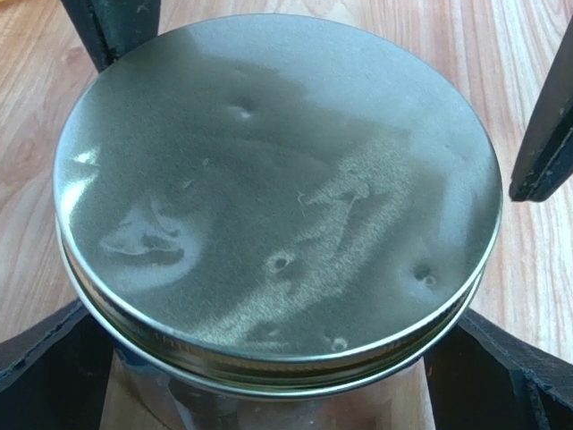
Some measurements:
Question: Does pixel 407,416 appear deeper in the image than the jar at 272,415?
Answer: Yep.

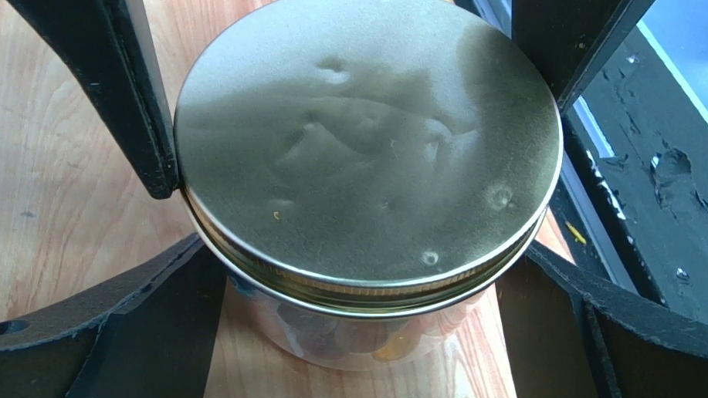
Question: Does pixel 167,217 appear deeper in the image than pixel 406,280?
Answer: Yep.

